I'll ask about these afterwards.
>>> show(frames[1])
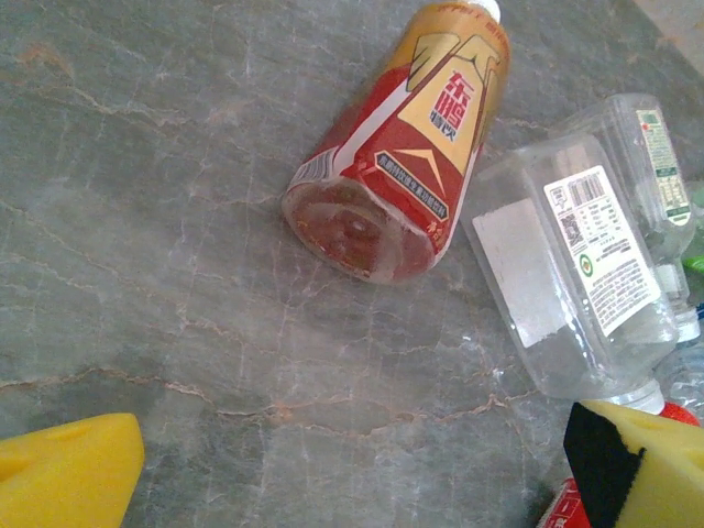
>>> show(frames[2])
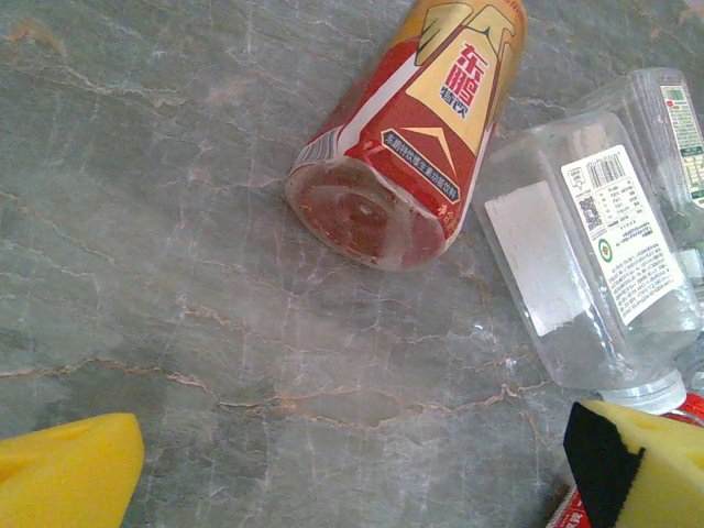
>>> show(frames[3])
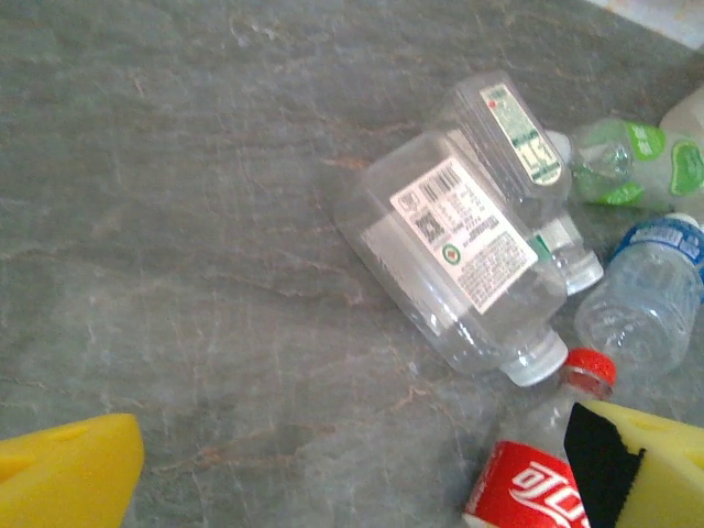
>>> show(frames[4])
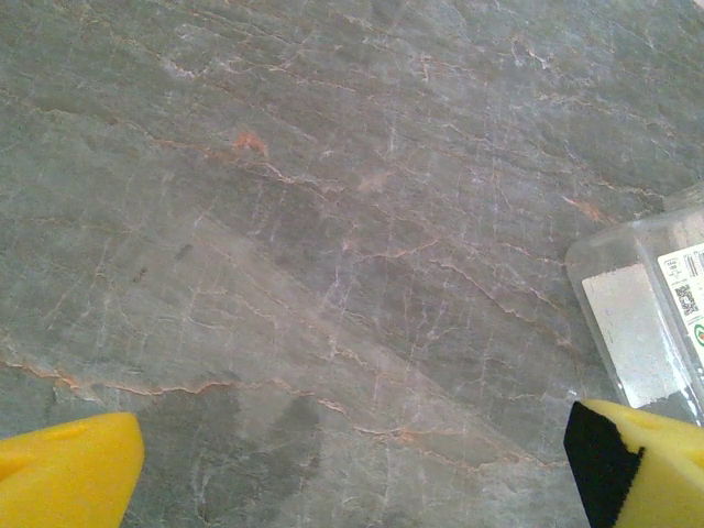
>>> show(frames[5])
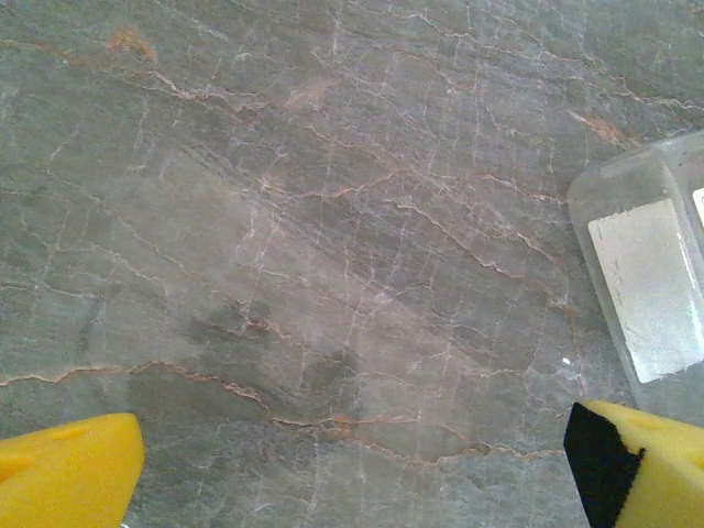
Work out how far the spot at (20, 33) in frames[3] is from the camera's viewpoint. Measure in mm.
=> 273
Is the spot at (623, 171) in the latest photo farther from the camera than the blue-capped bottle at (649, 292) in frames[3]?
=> No.
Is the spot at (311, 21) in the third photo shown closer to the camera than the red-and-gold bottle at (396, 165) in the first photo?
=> No.
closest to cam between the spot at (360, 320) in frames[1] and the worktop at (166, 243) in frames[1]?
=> worktop at (166, 243) in frames[1]
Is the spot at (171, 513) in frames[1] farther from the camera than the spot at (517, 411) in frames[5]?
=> No.
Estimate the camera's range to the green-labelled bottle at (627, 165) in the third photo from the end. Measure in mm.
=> 325
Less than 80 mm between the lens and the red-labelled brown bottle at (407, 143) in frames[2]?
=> No.
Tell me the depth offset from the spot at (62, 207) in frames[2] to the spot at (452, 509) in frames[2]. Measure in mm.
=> 44
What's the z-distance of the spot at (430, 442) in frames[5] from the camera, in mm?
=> 185
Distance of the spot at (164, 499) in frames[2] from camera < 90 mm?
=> No.
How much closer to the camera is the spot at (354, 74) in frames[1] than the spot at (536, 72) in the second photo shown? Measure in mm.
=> 53
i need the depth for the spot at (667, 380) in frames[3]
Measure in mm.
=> 333
